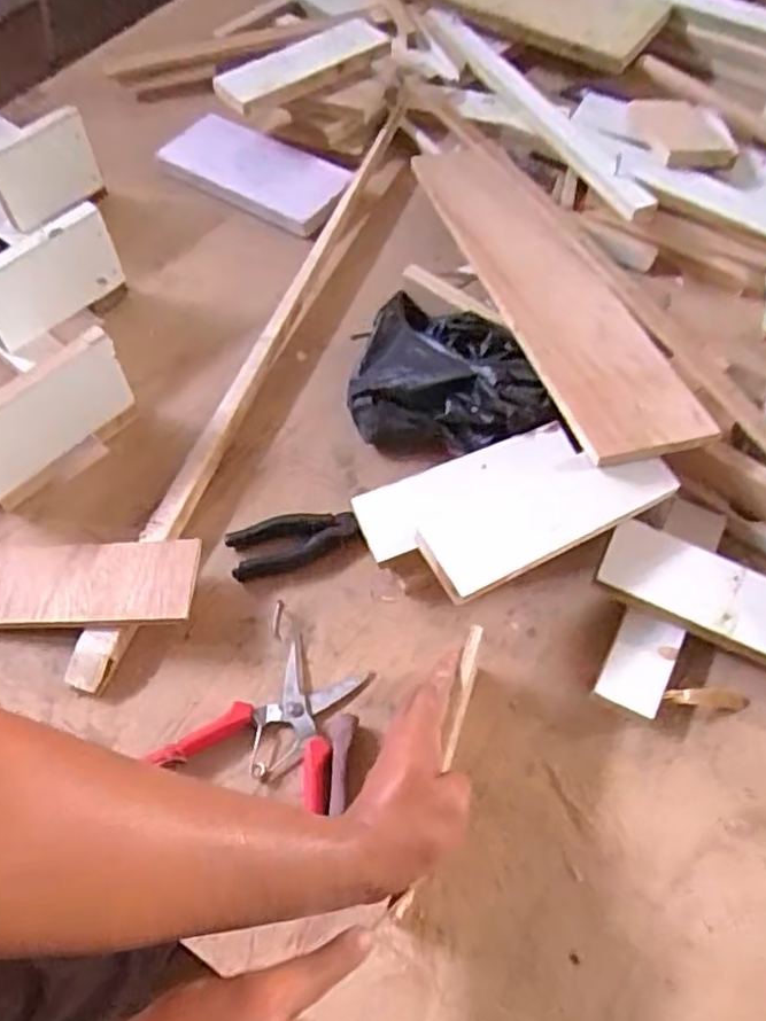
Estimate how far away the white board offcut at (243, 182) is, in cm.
84.4
